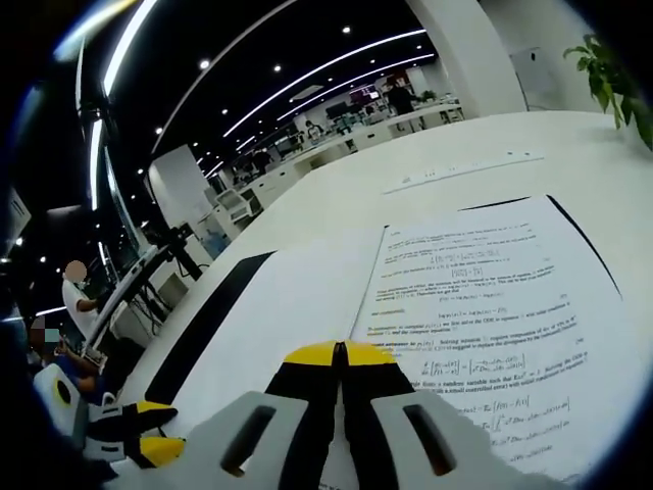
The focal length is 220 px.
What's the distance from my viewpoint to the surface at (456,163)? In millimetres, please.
~306mm
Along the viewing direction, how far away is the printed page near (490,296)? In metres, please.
~0.102m
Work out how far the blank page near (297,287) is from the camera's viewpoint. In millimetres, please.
~215mm
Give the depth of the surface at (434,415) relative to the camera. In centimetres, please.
~4.4cm
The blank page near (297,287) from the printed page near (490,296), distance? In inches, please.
~6.8in
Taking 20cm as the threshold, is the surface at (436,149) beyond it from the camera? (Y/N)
Y
